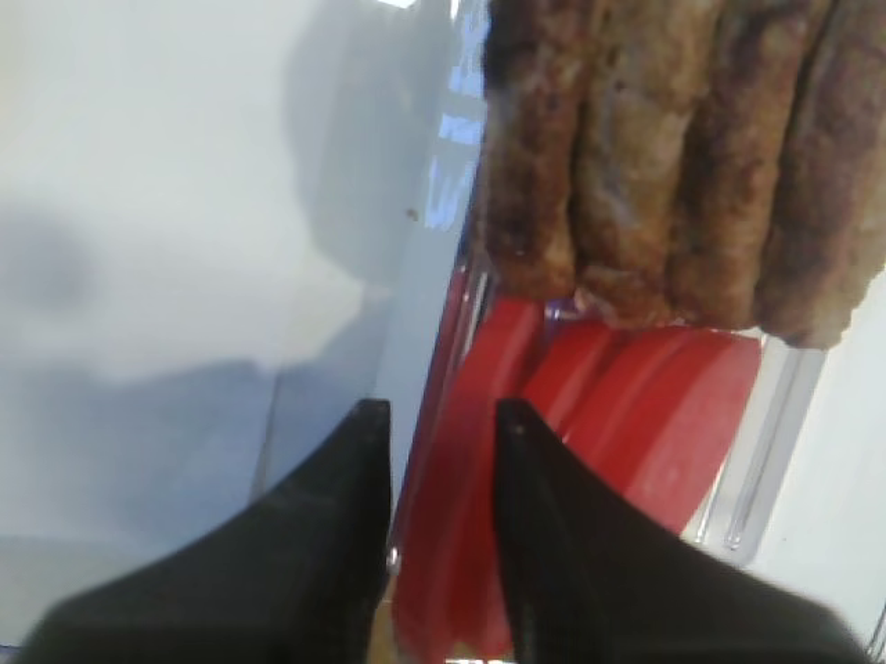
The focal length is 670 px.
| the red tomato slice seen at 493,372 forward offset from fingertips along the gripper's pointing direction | 1 centimeter. |
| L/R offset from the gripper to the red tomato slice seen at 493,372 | Right: 1 centimeter. |
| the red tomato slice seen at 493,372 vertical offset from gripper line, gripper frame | Up: 1 centimeter. |
